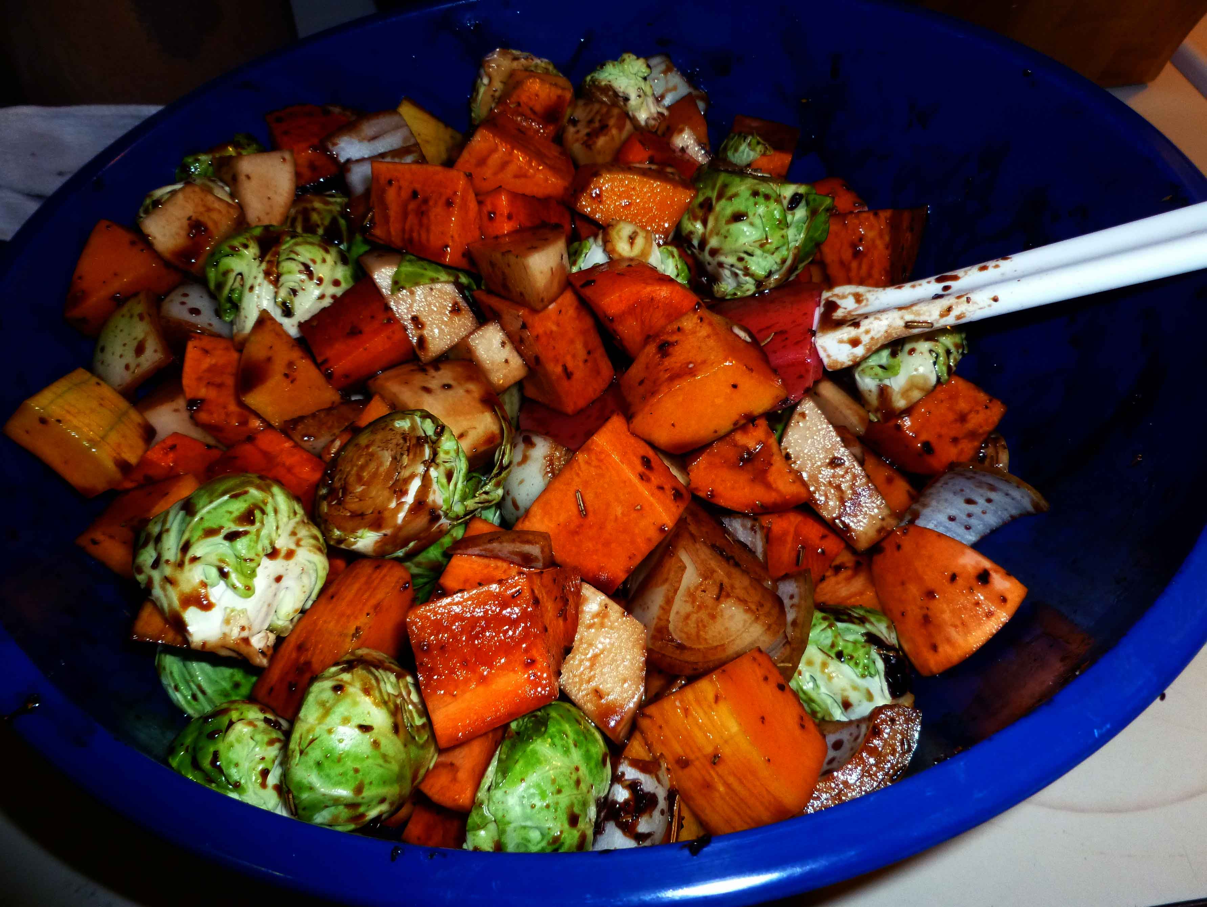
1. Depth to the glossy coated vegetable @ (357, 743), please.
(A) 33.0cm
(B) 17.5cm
B
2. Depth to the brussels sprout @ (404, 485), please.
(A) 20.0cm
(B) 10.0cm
A
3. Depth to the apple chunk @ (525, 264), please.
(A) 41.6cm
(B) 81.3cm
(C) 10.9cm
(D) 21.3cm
D
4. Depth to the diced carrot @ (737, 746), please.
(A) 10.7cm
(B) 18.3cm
B
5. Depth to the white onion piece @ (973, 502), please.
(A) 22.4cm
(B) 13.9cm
A
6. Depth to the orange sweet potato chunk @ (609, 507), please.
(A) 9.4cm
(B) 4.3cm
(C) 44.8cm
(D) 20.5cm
D
